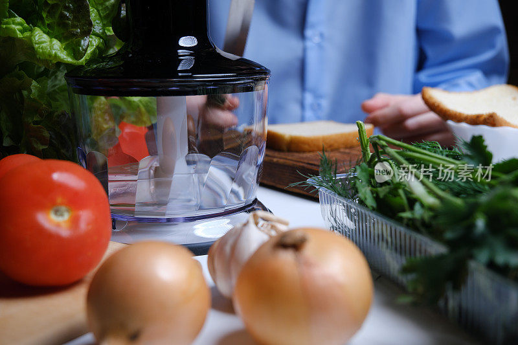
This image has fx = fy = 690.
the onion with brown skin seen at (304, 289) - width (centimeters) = 7.0
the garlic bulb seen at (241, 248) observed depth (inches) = 15.4
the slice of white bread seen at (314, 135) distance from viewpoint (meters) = 0.701
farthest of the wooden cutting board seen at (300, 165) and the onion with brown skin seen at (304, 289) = wooden cutting board
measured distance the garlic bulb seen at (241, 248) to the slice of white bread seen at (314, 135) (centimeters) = 32.7
